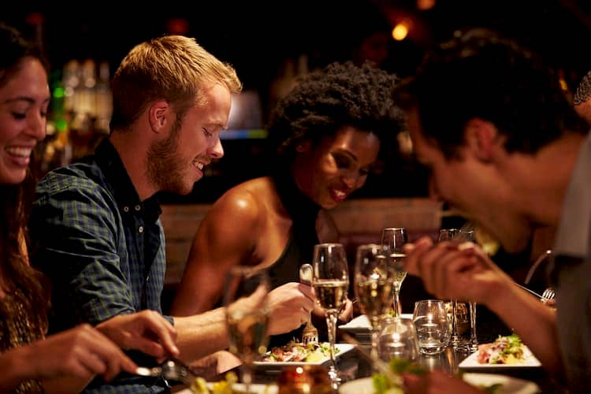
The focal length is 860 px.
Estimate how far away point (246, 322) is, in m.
1.522
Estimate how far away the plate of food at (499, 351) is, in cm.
218.2
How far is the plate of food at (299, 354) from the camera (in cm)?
229.3
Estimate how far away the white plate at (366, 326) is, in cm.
289.3
